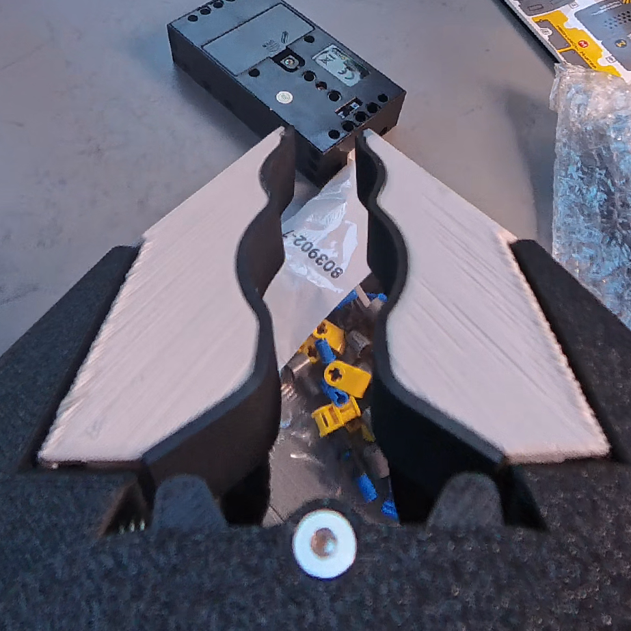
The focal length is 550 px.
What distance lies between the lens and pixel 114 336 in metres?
0.081

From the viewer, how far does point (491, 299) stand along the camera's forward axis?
0.085 meters

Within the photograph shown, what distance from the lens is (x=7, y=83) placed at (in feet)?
0.814

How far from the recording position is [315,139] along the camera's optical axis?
0.726 ft

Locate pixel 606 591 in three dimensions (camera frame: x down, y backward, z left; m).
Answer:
(0.023, -0.055, -0.026)

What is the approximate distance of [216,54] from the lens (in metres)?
0.234

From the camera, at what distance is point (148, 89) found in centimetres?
25.3

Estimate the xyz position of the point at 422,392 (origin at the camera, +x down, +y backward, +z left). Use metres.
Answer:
(0.009, -0.074, -0.014)

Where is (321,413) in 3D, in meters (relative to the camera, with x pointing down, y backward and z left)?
(0.030, -0.196, -0.003)

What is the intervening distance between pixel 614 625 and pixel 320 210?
17.7 cm

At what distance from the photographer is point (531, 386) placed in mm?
74

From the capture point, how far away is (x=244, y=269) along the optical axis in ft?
0.303

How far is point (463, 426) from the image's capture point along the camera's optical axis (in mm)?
70
